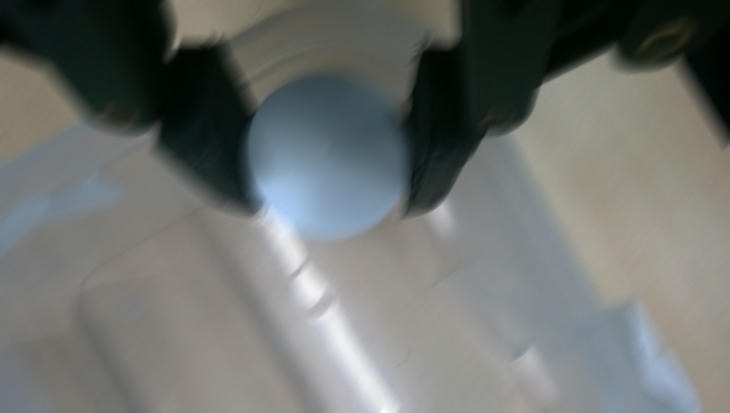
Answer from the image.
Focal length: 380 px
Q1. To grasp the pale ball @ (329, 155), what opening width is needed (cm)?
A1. 3.8 cm

